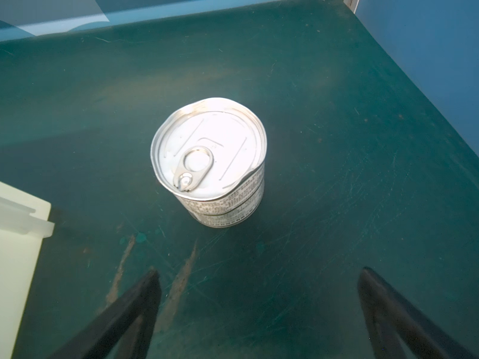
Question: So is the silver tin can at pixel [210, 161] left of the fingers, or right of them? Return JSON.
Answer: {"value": "left"}

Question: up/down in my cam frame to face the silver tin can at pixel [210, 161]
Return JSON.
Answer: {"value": "up"}

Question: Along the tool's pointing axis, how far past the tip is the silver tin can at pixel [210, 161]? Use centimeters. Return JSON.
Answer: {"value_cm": 6.0}

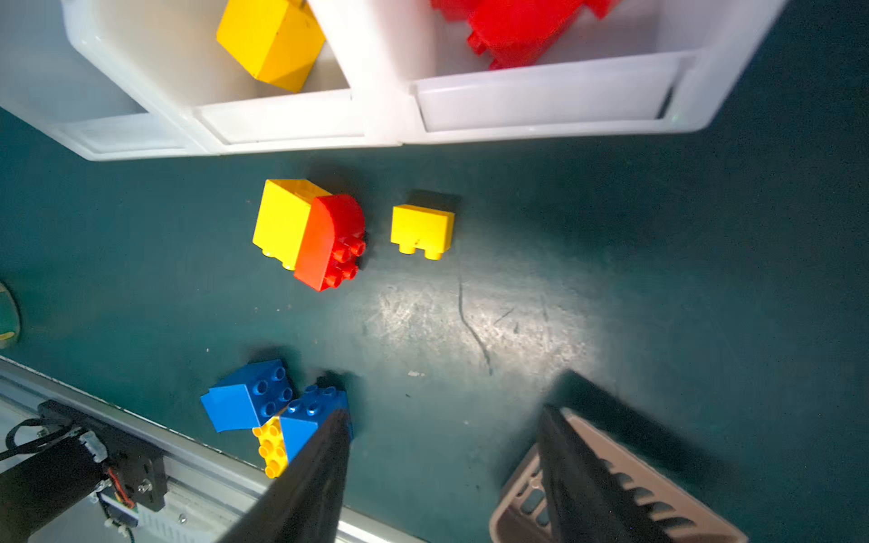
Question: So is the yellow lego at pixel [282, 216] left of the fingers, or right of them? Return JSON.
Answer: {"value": "left"}

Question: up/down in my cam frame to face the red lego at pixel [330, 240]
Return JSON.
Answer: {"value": "up"}

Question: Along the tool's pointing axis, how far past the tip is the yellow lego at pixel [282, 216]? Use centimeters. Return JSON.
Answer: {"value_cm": 10.3}

